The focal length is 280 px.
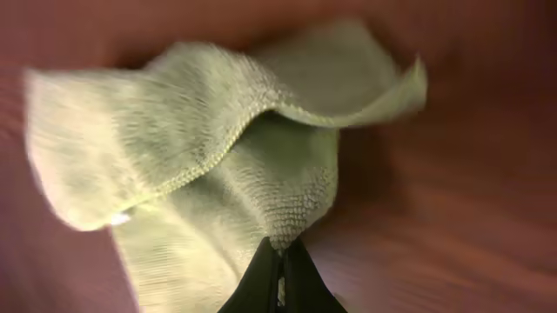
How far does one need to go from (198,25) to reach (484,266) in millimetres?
242

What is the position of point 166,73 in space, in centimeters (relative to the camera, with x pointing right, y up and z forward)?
(-6.8, 5.1, 17.5)

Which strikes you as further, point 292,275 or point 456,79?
point 456,79

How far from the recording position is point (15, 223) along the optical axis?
0.257 meters

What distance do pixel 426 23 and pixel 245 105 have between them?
0.119m

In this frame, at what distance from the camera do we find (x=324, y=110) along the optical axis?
167 millimetres

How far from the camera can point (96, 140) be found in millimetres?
192

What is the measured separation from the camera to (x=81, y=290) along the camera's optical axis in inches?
9.40

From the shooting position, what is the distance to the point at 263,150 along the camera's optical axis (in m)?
0.141

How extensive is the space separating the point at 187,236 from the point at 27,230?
17.1 cm

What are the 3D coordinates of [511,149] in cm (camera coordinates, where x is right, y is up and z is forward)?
(13.2, 0.3, 15.7)

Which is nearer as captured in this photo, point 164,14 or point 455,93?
point 455,93

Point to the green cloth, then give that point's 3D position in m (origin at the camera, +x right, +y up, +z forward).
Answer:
(200, 165), at (-0.046, -0.006, 0.171)

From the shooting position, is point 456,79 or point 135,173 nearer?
point 456,79

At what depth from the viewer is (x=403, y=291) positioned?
0.569 ft

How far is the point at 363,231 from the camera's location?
0.179 meters

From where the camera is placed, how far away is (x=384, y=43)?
0.568ft

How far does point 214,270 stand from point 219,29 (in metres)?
0.171
